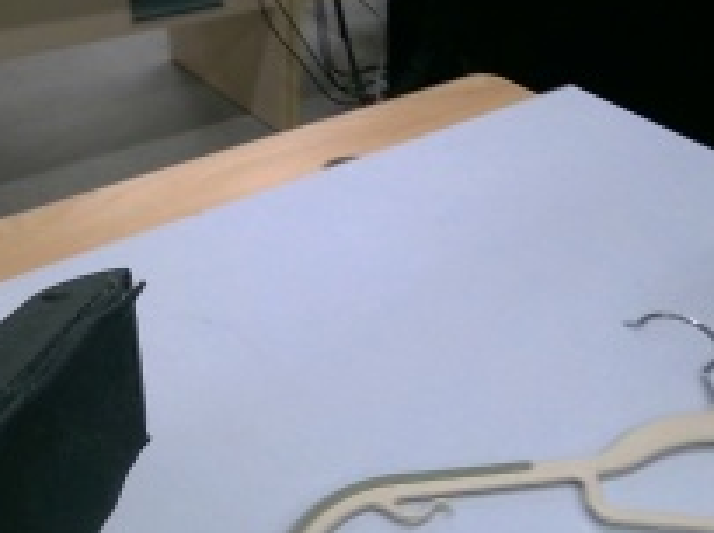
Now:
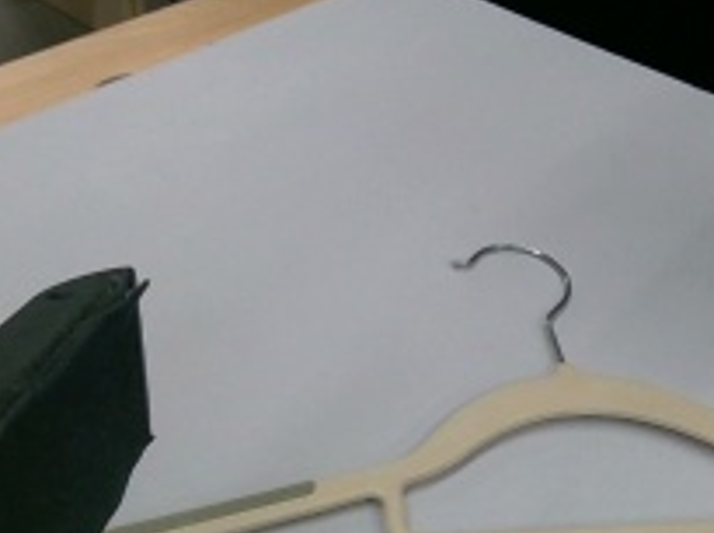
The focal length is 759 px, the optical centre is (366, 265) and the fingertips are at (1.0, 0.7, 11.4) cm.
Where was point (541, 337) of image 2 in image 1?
[699, 384]
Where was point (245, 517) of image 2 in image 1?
[483, 479]
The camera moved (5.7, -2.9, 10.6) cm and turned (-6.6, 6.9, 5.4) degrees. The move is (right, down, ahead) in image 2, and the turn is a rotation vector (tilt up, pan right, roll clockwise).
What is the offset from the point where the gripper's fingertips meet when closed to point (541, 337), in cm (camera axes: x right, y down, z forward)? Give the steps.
In image 1: (699, 384)
Lens distortion: small
Corrected for the turn = (699, 384) rotated by (6.6, -6.9, -5.4) degrees = (598, 267)
Disparity in y = 267 - 337 = -70 px
Pixels from centre = 267 - 265 = 2 px
Depth = (focal length * move down - pixels from centre * move ahead) / disparity = (759 * (-2.9) - 2 * 10.6) / (-70) = (-2201.1 - 21.2) / (-70) = -2222.3 / (-70) = 31.7 cm
Right of the camera = (x - centre x) * depth / focal length = (541 - 366) * 31.7 / 759 = 7.3 cm
Down from the camera = (y - centre y) * depth / focal length = (337 - 265) * 31.7 / 759 = 3.0 cm
From the fingertips = (right, down, depth) - fingertips = (7.3, 3.0, 31.7) - (1.0, 0.7, 11.4) = (6.3, 2.3, 20.3) cm
Would the fingertips close on that exact spot? no
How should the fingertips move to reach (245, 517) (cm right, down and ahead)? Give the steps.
In image 1: (483, 479)
Lens distortion: small
Corrected for the turn = (483, 479) rotated by (6.6, -6.9, -5.4) degrees = (404, 378)
Disparity in x = 404 - 245 = 159 px
Pixels from centre = 404 - 366 = 38 px
Depth = (focal length * move right - pixels from centre * move ahead) / disparity = (759 * 5.7 - 38 * 10.6) / 159 = (4326.3 - 402.8) / 159 = 3923.5 / 159 = 24.7 cm
Right of the camera = (x - centre x) * depth / focal length = (245 - 366) * 24.7 / 759 = -3.9 cm
Down from the camera = (y - centre y) * depth / focal length = (517 - 265) * 24.7 / 759 = 8.2 cm
From the fingertips = (right, down, depth) - fingertips = (-3.9, 8.2, 24.7) - (1.0, 0.7, 11.4) = (-4.9, 7.5, 13.3) cm
Would the fingertips close on that exact spot? no
